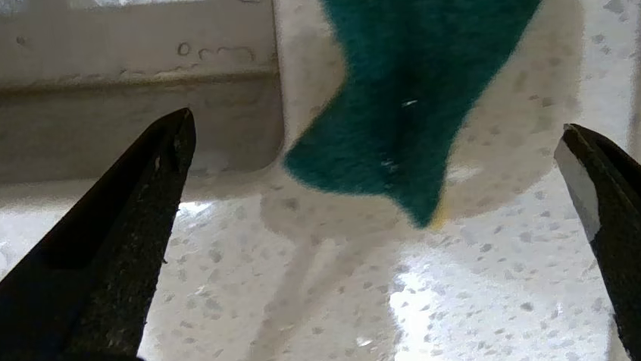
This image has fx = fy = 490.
From the camera's viewpoint, the closer of the sponge seen at (432, 16) and point (400, 210) is the sponge seen at (432, 16).
From the camera, point (21, 27) is more distant than point (576, 11) by 191 millimetres.
The depth of point (448, 350) is 163 millimetres.
Judging by eye, point (142, 26) is 321 millimetres from the camera.
Judging by eye, point (268, 301) is 159 millimetres from the camera.
Point (449, 177) has a depth from the camera of 145 millimetres.
